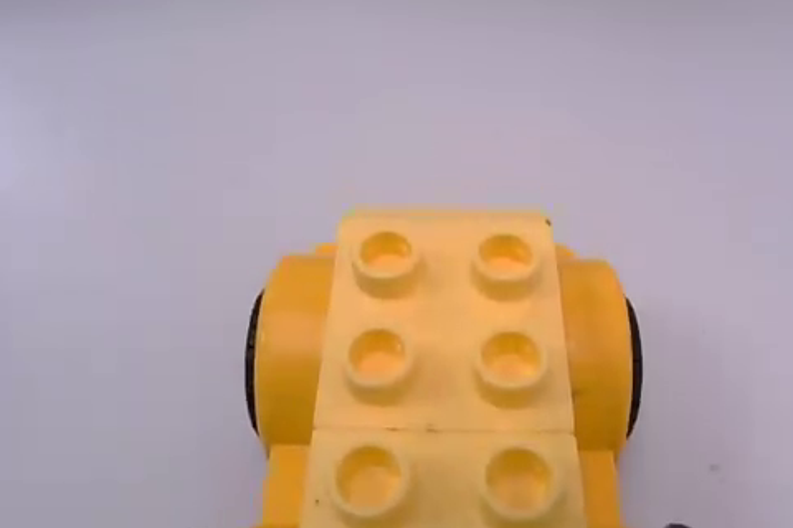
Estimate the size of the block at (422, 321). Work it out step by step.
Actual size ~ 3.1 cm
Opposite edges: (327, 320), (562, 323)
Size in pixels = sqrt((562 - 327)**2 + (323 - 320)**2) = 235 px
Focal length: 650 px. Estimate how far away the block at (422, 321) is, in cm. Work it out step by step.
Distance from the camera = focal length * actual size / size in pixels = 650 * 3.1 / 235 = 8.6 cm
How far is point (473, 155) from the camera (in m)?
0.165
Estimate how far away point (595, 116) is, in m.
0.174
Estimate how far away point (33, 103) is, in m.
0.178
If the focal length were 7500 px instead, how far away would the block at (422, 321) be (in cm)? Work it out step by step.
Distance from the camera = focal length * actual size / size in pixels = 7500 * 3.1 / 235 = 98.9 cm
